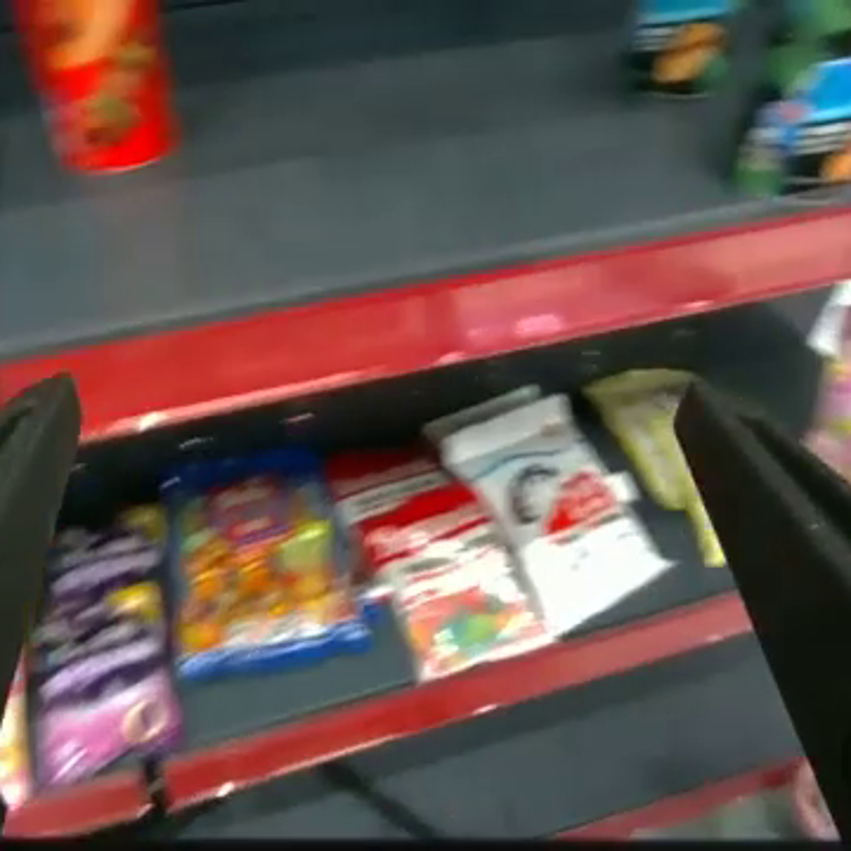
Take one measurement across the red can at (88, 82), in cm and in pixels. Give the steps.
Real size ≈ 7.2 cm
Edges: (41, 90), (167, 70)
Apparent size = √((167 - 41)² + (90 - 70)²) = 128 px
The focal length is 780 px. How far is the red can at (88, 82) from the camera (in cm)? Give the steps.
Depth = focal length · real size / apparent size = 780 · 7.2 / 128 = 43.9 cm
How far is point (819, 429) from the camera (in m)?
0.766
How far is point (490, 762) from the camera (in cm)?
98.6
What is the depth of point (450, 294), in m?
0.361
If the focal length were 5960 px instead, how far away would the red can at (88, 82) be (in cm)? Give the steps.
Depth = focal length · real size / apparent size = 5960 · 7.2 / 128 = 335.2 cm
